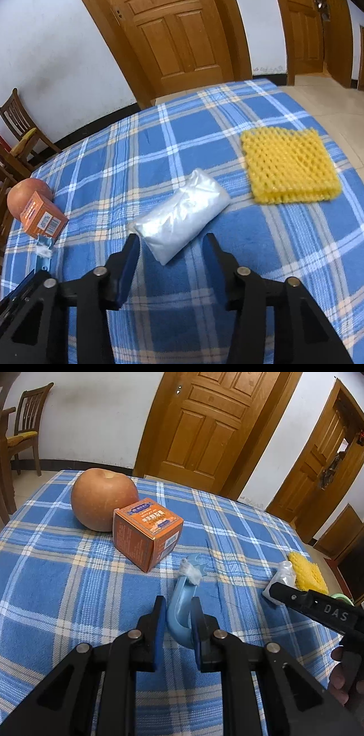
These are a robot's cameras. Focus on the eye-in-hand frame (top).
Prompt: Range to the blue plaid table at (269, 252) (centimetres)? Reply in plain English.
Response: That's 10.7cm.

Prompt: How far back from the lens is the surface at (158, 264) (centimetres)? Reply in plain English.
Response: Roughly 12.5cm from the viewpoint.

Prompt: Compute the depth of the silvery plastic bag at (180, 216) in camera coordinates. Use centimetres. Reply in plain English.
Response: Around 11.7cm.

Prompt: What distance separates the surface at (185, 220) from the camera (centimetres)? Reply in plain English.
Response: It's 11.6cm away.

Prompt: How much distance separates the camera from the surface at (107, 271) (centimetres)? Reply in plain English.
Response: About 7.2cm from the camera.

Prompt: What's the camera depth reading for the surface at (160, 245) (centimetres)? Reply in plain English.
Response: Approximately 11.3cm.

